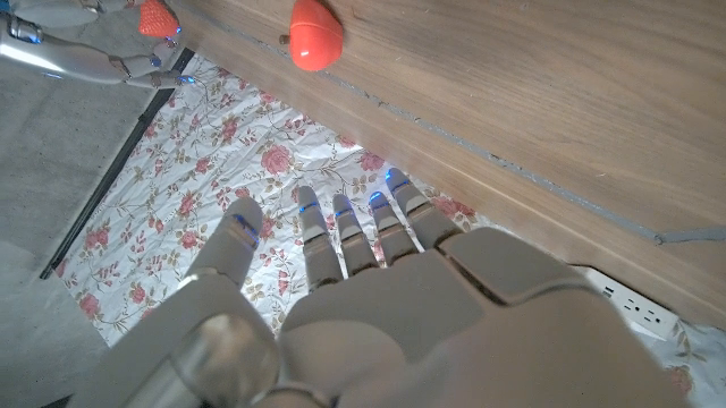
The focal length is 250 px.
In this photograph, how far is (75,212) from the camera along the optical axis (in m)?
0.855

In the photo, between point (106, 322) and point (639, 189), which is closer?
point (639, 189)

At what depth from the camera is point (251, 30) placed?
0.419m

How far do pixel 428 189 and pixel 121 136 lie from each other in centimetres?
104.4

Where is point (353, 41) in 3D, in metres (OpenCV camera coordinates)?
(-0.004, -0.174, 0.285)

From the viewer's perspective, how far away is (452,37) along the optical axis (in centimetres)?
20.5

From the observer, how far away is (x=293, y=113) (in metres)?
0.719

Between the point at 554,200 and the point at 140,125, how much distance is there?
1180 mm

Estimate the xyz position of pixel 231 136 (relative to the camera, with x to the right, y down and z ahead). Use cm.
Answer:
(-37.4, -20.2, 75.9)

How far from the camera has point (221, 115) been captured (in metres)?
0.784

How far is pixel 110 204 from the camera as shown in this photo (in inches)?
33.27

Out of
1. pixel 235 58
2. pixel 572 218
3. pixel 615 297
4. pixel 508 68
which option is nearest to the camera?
pixel 508 68

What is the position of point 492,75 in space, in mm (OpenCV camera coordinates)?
(114, -104, 214)

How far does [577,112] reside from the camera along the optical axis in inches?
7.78

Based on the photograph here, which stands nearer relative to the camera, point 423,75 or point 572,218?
point 423,75

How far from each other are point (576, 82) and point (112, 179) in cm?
120.1

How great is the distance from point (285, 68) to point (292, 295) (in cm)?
46.2

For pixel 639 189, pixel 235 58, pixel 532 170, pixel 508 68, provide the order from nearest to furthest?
pixel 508 68, pixel 639 189, pixel 532 170, pixel 235 58

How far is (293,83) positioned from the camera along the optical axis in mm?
535

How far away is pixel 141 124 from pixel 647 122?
1203mm

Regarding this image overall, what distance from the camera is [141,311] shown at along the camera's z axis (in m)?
0.725

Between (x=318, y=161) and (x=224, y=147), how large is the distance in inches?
12.14

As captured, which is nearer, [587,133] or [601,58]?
[601,58]
